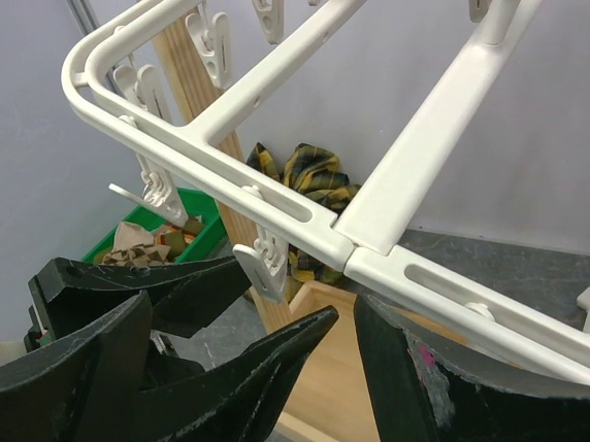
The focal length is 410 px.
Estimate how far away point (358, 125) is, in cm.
73.1
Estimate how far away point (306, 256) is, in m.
0.69
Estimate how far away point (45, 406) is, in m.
0.07
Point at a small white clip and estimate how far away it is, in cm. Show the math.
Pixel: (210, 35)
Edge pixels: (198, 52), (229, 37)
Size in pixels = sqrt((229 - 198)^2 + (52 - 37)^2) = 34 px
Real size: about 2.5 cm
Depth = focal length * real size / size in pixels = 410 * 2.5 / 34 = 30.1 cm
